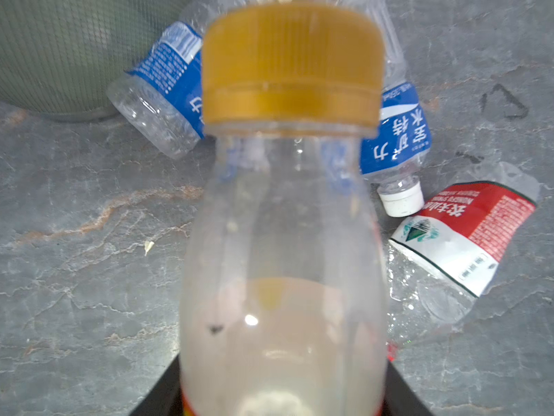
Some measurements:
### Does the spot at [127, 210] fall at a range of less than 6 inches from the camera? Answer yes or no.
No.

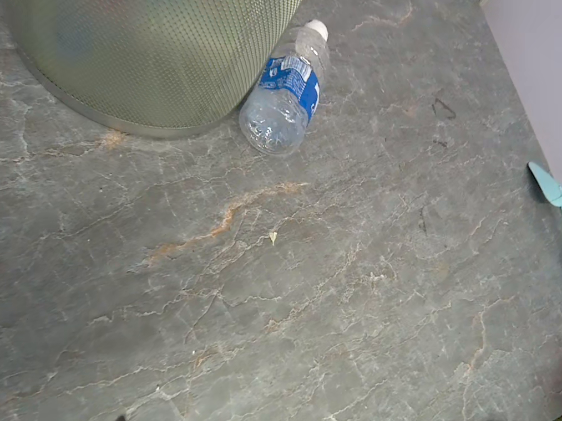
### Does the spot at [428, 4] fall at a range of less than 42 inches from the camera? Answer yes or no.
Yes.

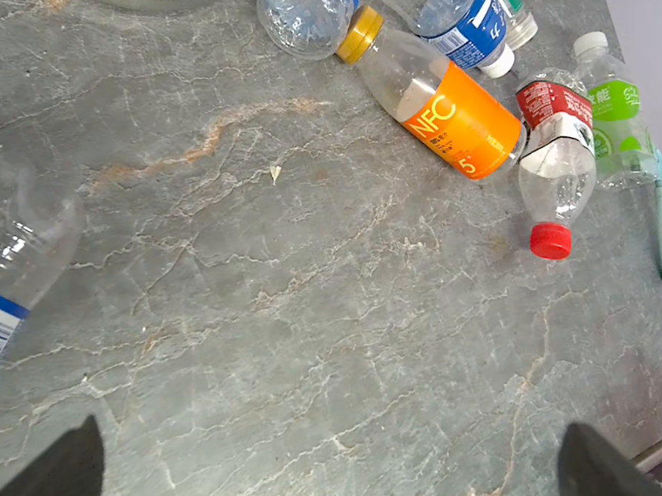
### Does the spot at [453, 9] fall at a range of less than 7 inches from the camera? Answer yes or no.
No.

